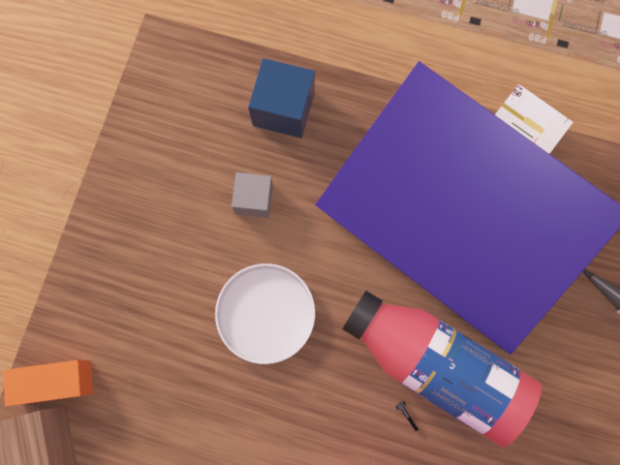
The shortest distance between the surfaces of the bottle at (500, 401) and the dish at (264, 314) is 21 mm.
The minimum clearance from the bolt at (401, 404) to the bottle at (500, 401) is 13 mm.
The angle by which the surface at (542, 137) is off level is 0 deg.
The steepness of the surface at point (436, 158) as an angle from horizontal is 22 deg.
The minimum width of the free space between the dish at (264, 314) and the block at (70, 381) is 90 mm.
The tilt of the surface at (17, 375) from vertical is 90 deg.
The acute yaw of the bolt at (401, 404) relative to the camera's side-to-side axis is 57 deg.
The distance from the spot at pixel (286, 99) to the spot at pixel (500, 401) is 238 mm.
